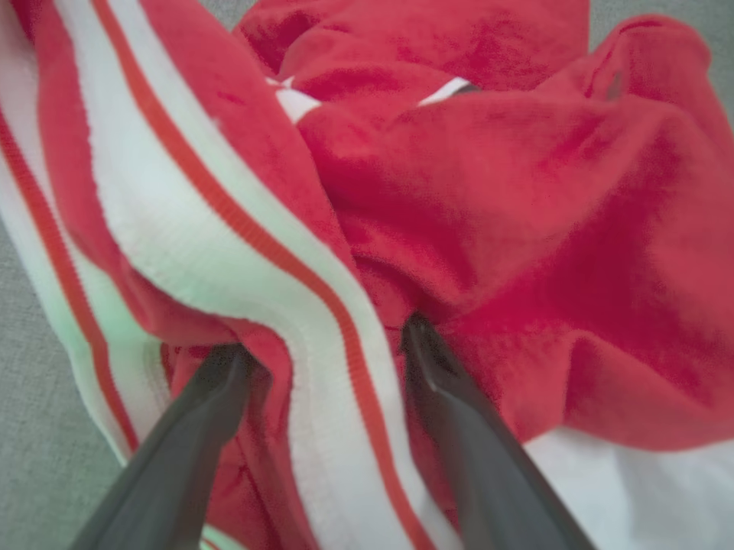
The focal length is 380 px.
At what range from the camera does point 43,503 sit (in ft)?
0.327

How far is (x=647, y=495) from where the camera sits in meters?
0.106

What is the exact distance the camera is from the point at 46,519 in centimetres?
9.8

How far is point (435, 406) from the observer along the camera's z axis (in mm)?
79

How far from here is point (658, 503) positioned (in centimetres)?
10.6

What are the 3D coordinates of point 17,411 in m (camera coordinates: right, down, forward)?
(-0.109, 0.043, 0.107)

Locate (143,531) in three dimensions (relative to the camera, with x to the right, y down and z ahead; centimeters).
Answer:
(-3.2, 3.7, 5.2)

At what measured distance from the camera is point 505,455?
0.067 metres

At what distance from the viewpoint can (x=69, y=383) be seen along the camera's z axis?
109mm

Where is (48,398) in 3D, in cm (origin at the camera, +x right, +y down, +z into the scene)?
(-9.9, 3.9, 10.8)

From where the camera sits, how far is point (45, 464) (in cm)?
10.3

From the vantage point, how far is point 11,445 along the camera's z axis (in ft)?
0.342
